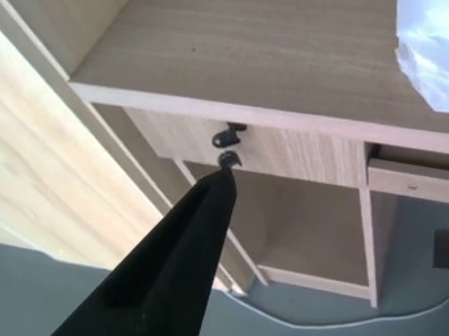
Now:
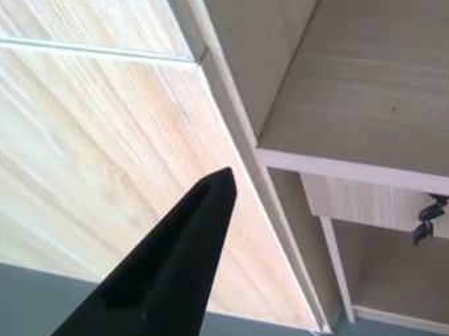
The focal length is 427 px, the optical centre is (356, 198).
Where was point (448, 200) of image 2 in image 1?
[246, 129]
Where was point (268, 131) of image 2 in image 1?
[84, 69]
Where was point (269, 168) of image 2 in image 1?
[95, 104]
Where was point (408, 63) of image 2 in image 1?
[220, 13]
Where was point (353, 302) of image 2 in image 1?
[257, 261]
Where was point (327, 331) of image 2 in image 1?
[239, 292]
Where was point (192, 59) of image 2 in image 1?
out of view
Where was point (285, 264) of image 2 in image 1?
[152, 208]
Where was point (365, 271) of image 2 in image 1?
[272, 234]
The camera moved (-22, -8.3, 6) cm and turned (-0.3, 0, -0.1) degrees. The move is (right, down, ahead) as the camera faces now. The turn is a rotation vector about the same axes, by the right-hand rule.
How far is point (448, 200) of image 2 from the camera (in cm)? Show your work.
Match in image 1: (246, 129)
Lens distortion: small
Corrected for the turn = (246, 129) rotated by (0.3, 0, 0.1) degrees = (246, 127)
Disparity in x = 246 - 448 = -202 px
Pixels from centre = 246 - 356 = -110 px
Depth = (focal length * move right - pixels from centre * move ahead) / disparity = (427 * (-22) - (-110) * 6) / (-202) = (-9394 - (-660)) / (-202) = -8734 / (-202) = 43.2 cm
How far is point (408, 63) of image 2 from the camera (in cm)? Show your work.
Match in image 1: (220, 13)
Lens distortion: small
Corrected for the turn = (220, 13) rotated by (0.3, 0, 0.1) degrees = (220, 10)
Disparity in x = 220 - 408 = -188 px
Pixels from centre = 220 - 356 = -136 px
Depth = (focal length * move right - pixels from centre * move ahead) / disparity = (427 * (-22) - (-136) * 6) / (-188) = (-9394 - (-816)) / (-188) = -8578 / (-188) = 45.6 cm
